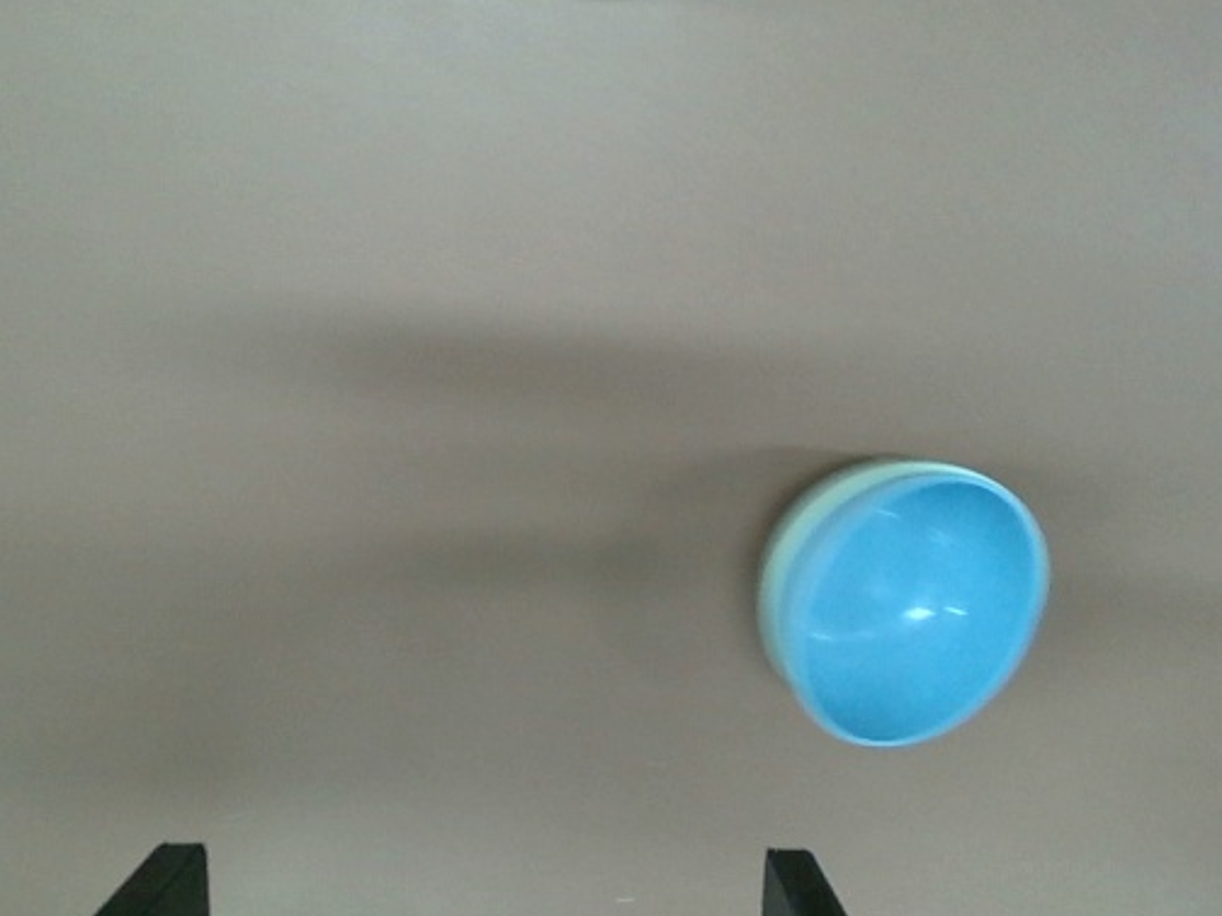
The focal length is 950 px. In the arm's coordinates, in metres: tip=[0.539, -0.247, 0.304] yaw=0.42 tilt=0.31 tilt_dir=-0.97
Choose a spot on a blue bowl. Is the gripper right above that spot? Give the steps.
Blue bowl: pixel (907, 569)
Where the gripper would land: (487, 393)
Error right in the image: about 0.214 m
Error up in the image: about -0.098 m
Image right, in the arm's axes = (cos(yaw), sin(yaw)) = (cos(0.42), sin(0.42)) = (0.913, 0.408)
Image up, in the arm's axes = (-sin(yaw), cos(yaw)) = (-0.408, 0.913)
Move = error right * image right + error up * image up = 0.214 * (0.913, 0.408) + (-0.098) * (-0.408, 0.913) = (0.235, -0.002) m
Target = tip + move = (0.539, -0.247) + (0.235, -0.002) = (0.774, -0.249) m
Length of the move = sqrt(0.235^2 + (-0.002)^2) = 0.235 m
Lined up (within 0.02 m)? 0.235 >= 0.02, so no
